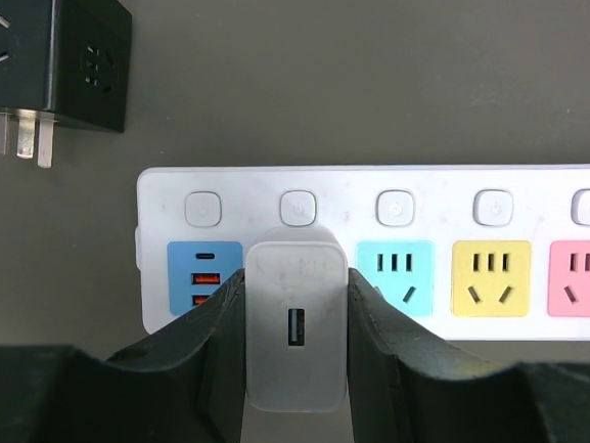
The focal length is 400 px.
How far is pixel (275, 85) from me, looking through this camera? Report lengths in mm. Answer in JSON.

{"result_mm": 200}

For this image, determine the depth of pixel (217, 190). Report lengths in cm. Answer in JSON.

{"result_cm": 18}

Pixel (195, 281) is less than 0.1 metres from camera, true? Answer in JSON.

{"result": false}

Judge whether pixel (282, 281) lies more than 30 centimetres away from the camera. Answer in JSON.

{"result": false}

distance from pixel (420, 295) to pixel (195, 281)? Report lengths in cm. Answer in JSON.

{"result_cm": 10}

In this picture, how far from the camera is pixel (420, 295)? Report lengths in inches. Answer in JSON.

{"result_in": 7}

